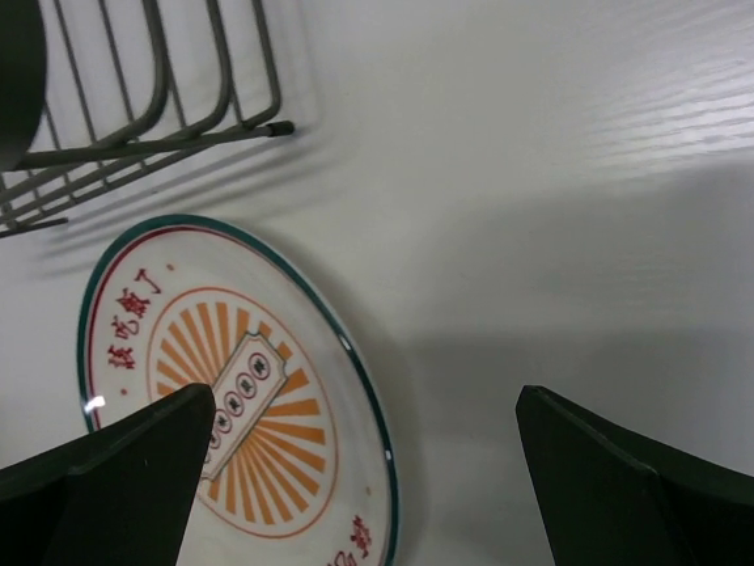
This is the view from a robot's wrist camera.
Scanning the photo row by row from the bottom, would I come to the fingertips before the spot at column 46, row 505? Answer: No.
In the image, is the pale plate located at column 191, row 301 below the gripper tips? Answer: No.
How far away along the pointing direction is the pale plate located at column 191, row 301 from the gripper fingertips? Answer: The forward offset of the pale plate located at column 191, row 301 from the gripper's fingertips along the gripper's axis is 83 mm.
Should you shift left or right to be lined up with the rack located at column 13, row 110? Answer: Measured against the claw, the rack located at column 13, row 110 lies left.
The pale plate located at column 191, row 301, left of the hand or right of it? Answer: Measured against the claw, the pale plate located at column 191, row 301 lies left.
